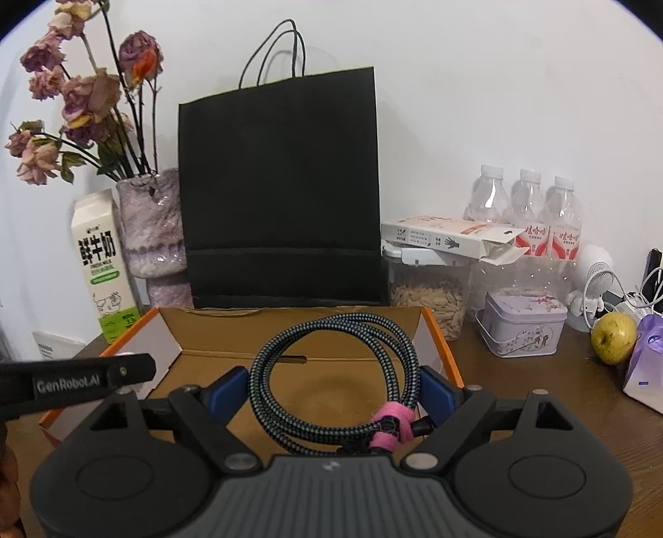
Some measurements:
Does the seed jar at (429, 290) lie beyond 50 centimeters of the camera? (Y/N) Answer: N
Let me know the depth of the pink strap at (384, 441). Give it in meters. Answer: 0.107 meters from the camera.
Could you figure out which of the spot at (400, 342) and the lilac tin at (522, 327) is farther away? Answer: The lilac tin at (522, 327) is the more distant one.
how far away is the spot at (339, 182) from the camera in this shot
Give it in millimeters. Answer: 311 millimeters or so.
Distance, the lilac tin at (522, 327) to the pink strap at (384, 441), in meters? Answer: Roughly 0.300 meters.
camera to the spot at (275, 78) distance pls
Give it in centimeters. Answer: The camera is 36.7 centimeters from the spot at (275, 78).
